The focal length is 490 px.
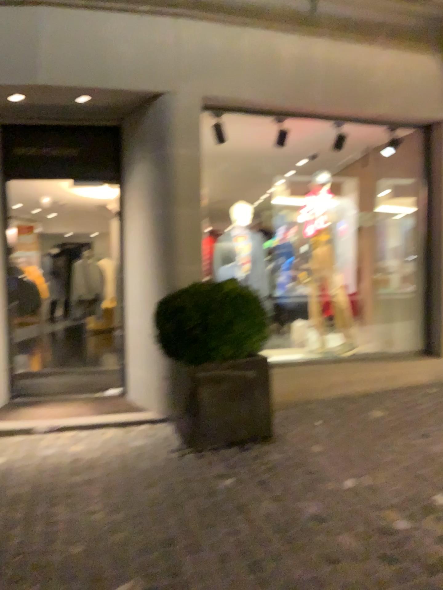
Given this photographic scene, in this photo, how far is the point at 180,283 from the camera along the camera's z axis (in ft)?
12.9

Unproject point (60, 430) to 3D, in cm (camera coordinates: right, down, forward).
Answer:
(-123, 109, 377)

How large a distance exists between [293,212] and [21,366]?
9.57 ft

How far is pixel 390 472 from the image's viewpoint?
9.37 ft

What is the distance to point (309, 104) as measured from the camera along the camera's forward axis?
4234mm

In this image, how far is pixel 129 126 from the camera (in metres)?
4.53

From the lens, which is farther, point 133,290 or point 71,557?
point 133,290

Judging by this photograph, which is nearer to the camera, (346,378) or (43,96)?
(43,96)

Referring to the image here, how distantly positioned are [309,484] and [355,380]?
1.86 meters

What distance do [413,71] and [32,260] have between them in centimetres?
389

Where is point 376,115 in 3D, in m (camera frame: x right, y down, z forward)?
(1.42, -1.58, 4.50)

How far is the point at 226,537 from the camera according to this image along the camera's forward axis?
2.27 m

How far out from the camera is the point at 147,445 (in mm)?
3438

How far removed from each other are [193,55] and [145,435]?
2969 millimetres

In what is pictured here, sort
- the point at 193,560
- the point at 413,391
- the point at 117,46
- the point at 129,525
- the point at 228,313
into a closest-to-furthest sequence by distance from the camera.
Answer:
the point at 193,560
the point at 129,525
the point at 228,313
the point at 117,46
the point at 413,391

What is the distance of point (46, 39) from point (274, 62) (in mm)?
1808

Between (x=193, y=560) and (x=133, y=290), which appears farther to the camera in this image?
(x=133, y=290)

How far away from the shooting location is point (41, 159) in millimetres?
4637

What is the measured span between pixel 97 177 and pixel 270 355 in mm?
2368

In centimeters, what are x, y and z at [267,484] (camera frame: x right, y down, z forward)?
(26, 110, 277)

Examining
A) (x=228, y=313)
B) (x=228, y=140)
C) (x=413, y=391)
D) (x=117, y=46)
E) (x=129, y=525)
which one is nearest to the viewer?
(x=129, y=525)

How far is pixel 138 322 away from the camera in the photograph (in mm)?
4508

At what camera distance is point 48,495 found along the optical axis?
9.05 ft
